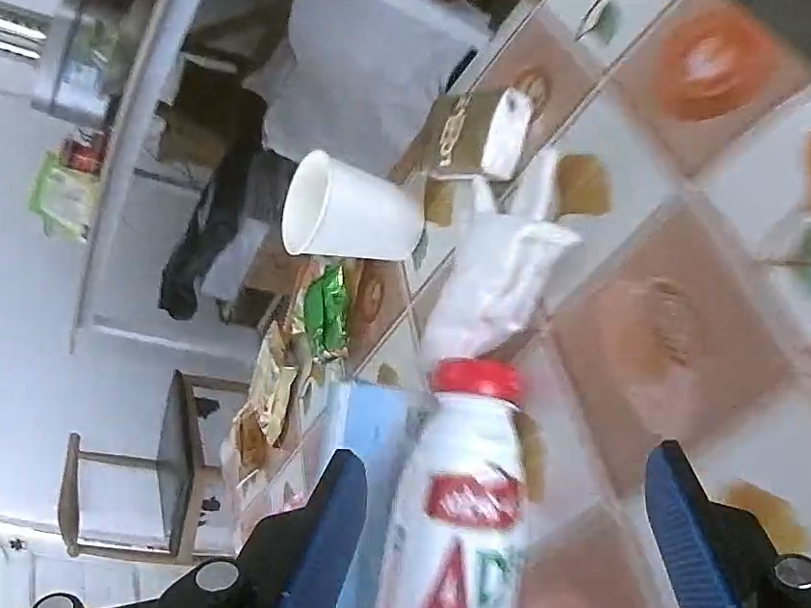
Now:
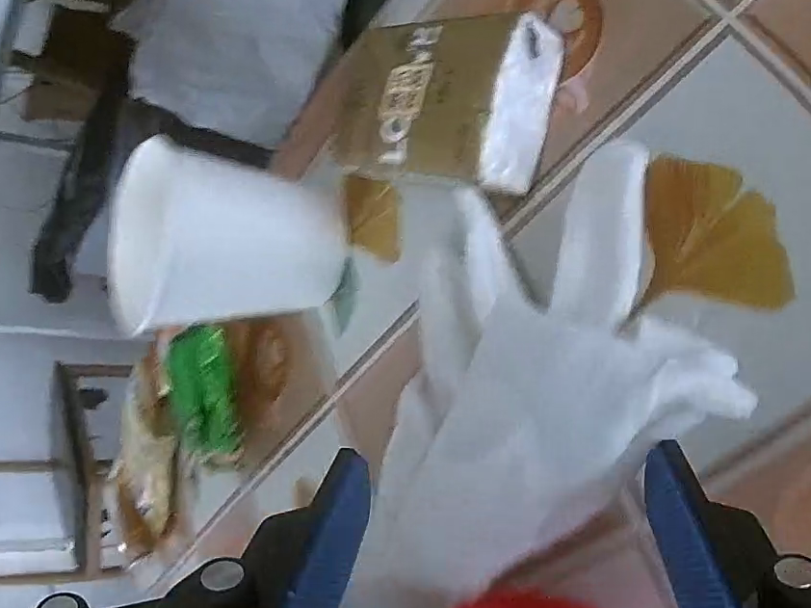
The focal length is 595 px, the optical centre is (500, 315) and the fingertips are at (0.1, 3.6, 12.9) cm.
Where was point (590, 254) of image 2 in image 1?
[527, 200]
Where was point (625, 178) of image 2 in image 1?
[547, 165]
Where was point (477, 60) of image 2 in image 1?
[485, 111]
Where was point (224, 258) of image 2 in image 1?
[352, 216]
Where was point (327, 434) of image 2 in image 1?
[401, 333]
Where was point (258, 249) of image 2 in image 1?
[375, 218]
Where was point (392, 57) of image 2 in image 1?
[448, 113]
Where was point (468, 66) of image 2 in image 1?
[480, 114]
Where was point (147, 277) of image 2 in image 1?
[302, 230]
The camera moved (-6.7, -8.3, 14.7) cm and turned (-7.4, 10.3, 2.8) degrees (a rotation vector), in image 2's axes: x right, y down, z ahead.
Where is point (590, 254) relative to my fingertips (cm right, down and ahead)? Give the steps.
Match in image 1: (527, 200)
Lens distortion: small
With the camera's turn undone = (527, 200) rotated by (7.4, -10.3, -2.8) degrees = (411, 118)
Disparity in x = 411 - 590 = -179 px
Pixels from centre = 411 - 500 = -89 px
Depth = (focal length * move right - pixels from centre * move ahead) / disparity = (595 * (-6.7) - (-89) * 14.7) / (-179) = (-3986.5 - (-1308.3)) / (-179) = -2678.2 / (-179) = 15.0 cm
Right of the camera = (x - centre x) * depth / focal length = (590 - 500) * 15.0 / 595 = 2.3 cm
Down from the camera = (y - centre y) * depth / focal length = (254 - 315) * 15.0 / 595 = -1.5 cm
From the fingertips = (right, down, depth) - fingertips = (2.3, -1.5, 15.0) - (0.1, 3.6, 12.9) = (2.2, -5.1, 2.1) cm
Is that point where the fingertips would close? no
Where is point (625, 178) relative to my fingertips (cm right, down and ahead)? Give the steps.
Match in image 1: (547, 165)
Lens distortion: small
With the camera's turn undone = (547, 165) rotated by (7.4, -10.3, -2.8) degrees = (430, 80)
Disparity in x = 430 - 625 = -195 px
Pixels from centre = 430 - 500 = -70 px
Depth = (focal length * move right - pixels from centre * move ahead) / disparity = (595 * (-6.7) - (-70) * 14.7) / (-195) = (-3986.5 - (-1029)) / (-195) = -2957.5 / (-195) = 15.2 cm
Right of the camera = (x - centre x) * depth / focal length = (625 - 500) * 15.2 / 595 = 3.2 cm
Down from the camera = (y - centre y) * depth / focal length = (178 - 315) * 15.2 / 595 = -3.5 cm
From the fingertips = (right, down, depth) - fingertips = (3.2, -3.5, 15.2) - (0.1, 3.6, 12.9) = (3.1, -7.1, 2.3) cm
Is that point where the fingertips would close? no
